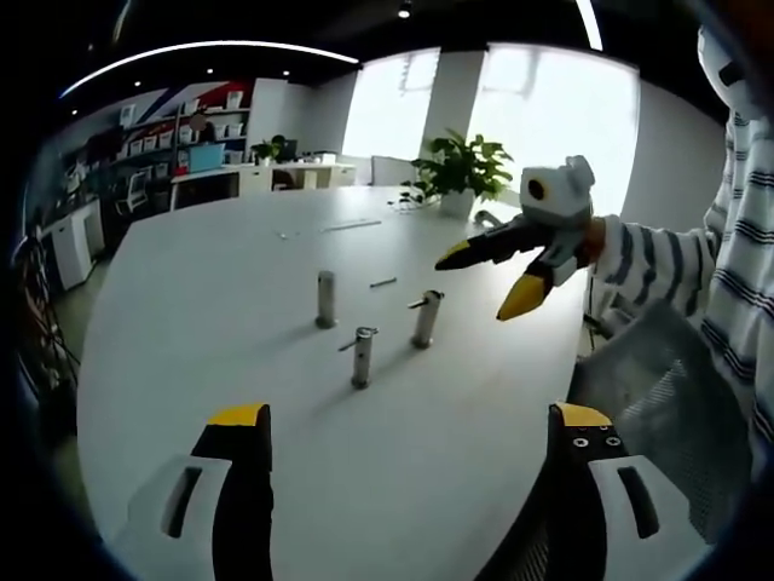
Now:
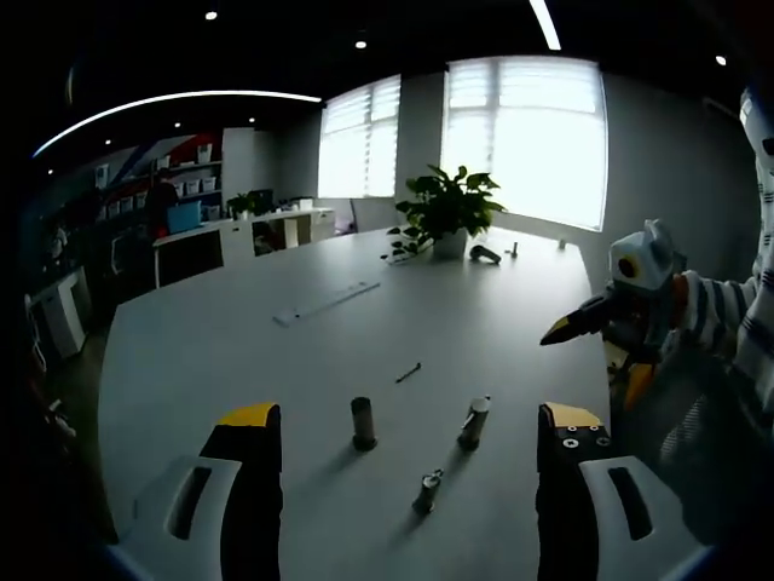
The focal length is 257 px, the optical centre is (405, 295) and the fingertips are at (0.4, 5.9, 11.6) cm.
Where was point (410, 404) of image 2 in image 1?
[377, 304]
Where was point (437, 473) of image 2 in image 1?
[372, 327]
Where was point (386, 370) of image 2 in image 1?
[364, 278]
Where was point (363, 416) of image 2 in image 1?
[324, 284]
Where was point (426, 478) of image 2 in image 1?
[361, 329]
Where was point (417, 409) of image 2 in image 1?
[381, 308]
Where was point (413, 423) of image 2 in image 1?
[373, 316]
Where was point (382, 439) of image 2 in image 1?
[341, 323]
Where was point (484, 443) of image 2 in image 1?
[435, 346]
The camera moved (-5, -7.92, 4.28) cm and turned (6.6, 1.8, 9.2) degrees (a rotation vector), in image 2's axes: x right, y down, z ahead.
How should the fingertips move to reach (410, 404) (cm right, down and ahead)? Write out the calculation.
Same point in image 1: (377, 304)
Lens distortion: too large to triangulate
Depth ≈ 30.3 cm
Right of the camera ≈ 0.7 cm
Down from the camera ≈ 13.7 cm
From the fingertips = (right, down, depth) - fingertips = (0.7, 13.7, 30.3) - (0.4, 5.9, 11.6) = (0.3, 7.8, 18.7) cm
Is that point where the fingertips would close? no
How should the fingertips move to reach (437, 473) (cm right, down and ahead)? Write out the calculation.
Same point in image 1: (372, 327)
Lens distortion: too large to triangulate
Depth ≈ 16.0 cm
Right of the camera ≈ 2.4 cm
Down from the camera ≈ 13.5 cm
From the fingertips = (right, down, depth) - fingertips = (2.4, 13.5, 16.0) - (0.4, 5.9, 11.6) = (2.0, 7.6, 4.4) cm
Is that point where the fingertips would close? no
